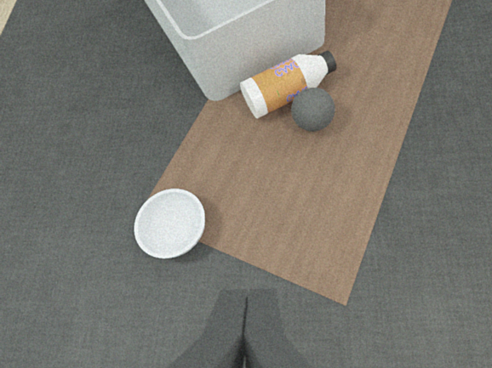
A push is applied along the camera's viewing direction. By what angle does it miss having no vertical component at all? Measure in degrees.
Roughly 64°
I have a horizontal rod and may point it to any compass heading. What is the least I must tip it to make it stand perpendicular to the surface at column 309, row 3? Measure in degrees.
Roughly 0°
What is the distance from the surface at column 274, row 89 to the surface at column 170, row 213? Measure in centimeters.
Roughly 21cm
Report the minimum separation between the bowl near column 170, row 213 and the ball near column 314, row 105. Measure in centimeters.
Roughly 16cm
